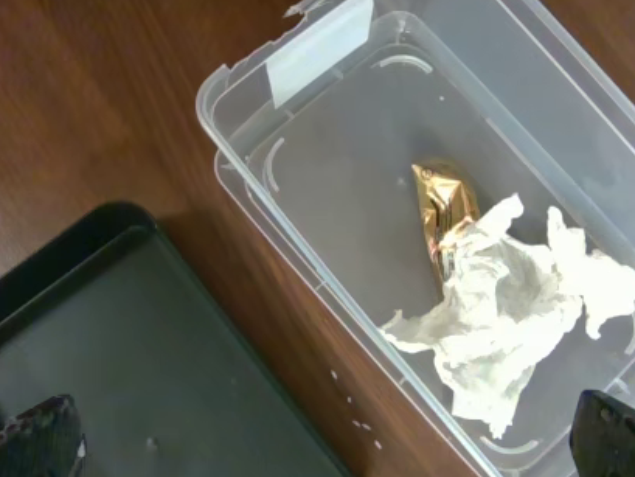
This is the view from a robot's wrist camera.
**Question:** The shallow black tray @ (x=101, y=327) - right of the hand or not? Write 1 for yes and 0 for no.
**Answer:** 0

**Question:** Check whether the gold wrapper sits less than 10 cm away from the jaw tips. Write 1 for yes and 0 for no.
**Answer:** 0

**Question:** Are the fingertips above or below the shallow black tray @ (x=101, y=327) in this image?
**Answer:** below

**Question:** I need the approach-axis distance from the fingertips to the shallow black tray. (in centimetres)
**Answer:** 20.5

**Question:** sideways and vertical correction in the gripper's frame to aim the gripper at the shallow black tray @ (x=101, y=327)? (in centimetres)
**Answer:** 15.4 left, then 12.7 down

